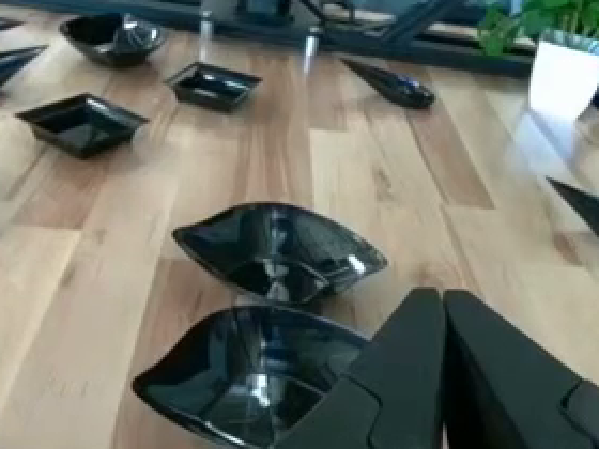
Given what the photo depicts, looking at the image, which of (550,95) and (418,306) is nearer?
(418,306)

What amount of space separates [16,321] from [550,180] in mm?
360

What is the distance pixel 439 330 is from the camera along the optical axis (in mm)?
87

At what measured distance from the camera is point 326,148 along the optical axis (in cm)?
49.0

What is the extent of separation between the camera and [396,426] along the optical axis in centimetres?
6.3

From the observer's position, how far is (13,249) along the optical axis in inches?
14.03

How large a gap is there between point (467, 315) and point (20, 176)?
0.368 metres

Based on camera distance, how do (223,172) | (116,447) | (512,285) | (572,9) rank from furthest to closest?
(572,9) → (223,172) → (512,285) → (116,447)

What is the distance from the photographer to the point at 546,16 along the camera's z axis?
636 millimetres

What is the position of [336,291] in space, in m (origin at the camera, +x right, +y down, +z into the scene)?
(0.020, 0.034, 0.354)

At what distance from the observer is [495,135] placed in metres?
0.549

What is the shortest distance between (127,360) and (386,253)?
156 millimetres

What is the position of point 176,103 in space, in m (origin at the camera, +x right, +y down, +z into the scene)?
(-0.088, -0.088, 0.518)

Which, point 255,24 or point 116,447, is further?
point 255,24

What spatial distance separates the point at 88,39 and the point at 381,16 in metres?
0.324

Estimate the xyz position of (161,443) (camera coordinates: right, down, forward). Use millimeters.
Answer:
(-51, 83, 272)

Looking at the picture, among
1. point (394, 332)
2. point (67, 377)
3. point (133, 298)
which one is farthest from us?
point (133, 298)

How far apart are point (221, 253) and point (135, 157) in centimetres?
11.7

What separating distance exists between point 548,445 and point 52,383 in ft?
0.863

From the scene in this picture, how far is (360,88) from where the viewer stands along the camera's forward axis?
590 millimetres

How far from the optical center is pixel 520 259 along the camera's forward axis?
1.322 feet

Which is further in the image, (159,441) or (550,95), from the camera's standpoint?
(550,95)

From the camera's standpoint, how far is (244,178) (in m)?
0.442
